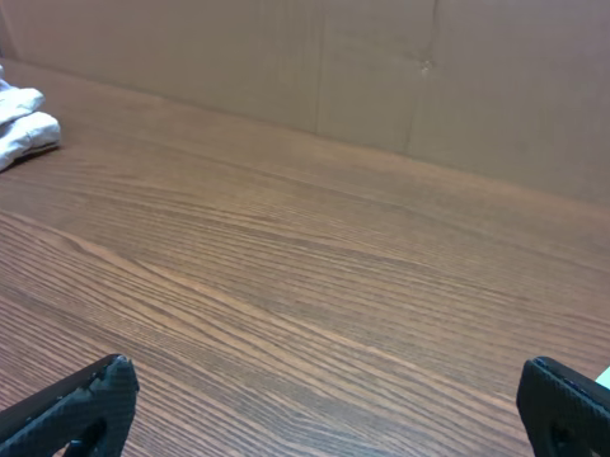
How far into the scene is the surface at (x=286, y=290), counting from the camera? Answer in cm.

36.3

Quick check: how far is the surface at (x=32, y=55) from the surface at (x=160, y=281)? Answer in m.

0.753

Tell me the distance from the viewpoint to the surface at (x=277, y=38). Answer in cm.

61.1

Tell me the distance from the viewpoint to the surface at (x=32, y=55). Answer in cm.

84.5

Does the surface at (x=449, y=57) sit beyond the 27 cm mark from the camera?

Yes

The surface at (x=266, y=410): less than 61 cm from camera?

Yes

